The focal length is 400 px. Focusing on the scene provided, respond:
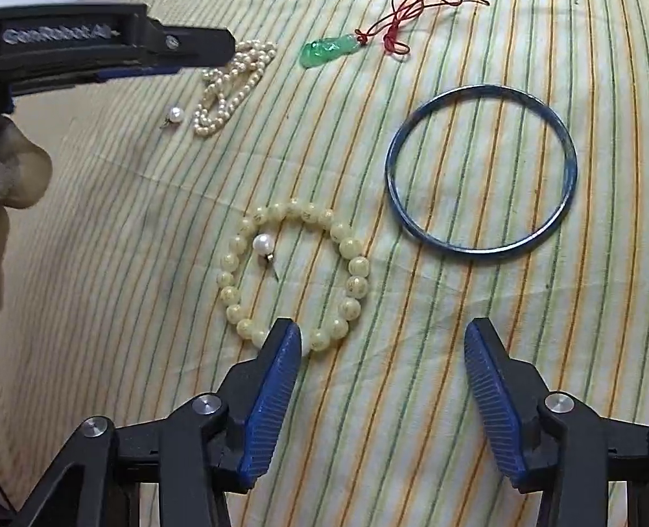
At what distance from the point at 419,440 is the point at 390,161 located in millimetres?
97

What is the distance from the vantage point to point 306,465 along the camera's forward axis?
128 mm

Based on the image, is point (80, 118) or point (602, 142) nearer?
point (602, 142)

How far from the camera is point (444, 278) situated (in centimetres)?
12.5

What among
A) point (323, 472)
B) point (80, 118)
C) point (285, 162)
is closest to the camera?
point (323, 472)

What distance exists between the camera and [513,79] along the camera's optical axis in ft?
0.430

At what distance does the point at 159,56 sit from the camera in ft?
0.426

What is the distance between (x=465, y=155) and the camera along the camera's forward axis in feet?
0.432

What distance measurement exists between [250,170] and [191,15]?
161mm

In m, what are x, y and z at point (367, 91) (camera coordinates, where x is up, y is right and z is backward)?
(0.072, 0.017, -0.155)

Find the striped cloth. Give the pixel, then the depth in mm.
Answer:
(618, 66), 113 mm

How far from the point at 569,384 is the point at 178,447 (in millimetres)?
107

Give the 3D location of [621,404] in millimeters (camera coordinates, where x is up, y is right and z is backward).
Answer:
(-47, 88, -92)

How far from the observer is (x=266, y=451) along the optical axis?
3.28 inches

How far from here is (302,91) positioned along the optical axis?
6.65 inches

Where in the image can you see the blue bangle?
(480, 171)

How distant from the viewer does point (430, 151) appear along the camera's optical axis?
5.41 inches

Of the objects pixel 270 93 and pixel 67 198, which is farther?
pixel 67 198

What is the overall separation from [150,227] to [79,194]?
87 millimetres
